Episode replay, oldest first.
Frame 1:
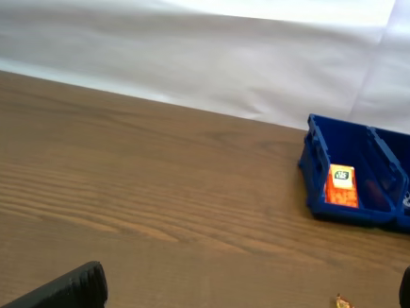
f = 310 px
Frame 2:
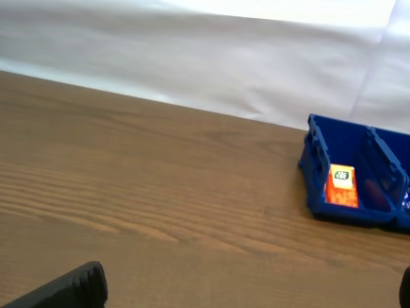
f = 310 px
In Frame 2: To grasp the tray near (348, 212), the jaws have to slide right.
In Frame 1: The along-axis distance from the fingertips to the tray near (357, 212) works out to 24.8 cm.
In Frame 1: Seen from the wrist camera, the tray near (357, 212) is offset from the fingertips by 11.9 cm right.
